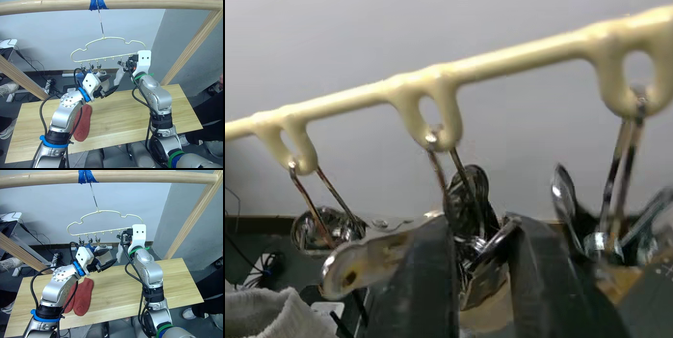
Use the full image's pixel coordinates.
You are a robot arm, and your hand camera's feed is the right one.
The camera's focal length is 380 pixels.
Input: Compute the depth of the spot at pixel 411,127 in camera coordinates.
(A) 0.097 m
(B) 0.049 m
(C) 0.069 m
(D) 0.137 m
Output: (A) 0.097 m
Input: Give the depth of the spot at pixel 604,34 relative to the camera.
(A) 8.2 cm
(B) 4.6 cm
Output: (A) 8.2 cm
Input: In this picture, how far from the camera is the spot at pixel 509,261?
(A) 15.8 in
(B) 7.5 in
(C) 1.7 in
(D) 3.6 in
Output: (D) 3.6 in
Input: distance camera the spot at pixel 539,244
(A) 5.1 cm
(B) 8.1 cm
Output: (B) 8.1 cm
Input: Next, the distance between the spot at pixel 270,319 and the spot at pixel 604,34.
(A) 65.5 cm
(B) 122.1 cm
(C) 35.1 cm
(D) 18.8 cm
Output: (D) 18.8 cm
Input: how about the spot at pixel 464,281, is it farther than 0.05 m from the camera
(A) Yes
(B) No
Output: (A) Yes
